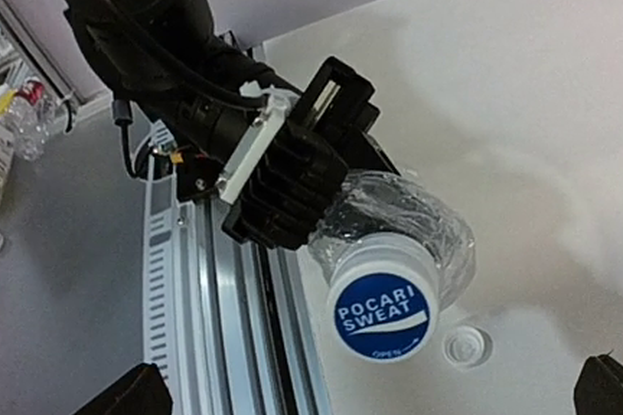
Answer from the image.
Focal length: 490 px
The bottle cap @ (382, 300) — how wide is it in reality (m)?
I'd say 0.027 meters.
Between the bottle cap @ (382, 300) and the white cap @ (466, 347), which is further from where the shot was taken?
The white cap sits farther back.
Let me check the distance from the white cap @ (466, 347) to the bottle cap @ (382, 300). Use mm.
Approximately 273 millimeters.
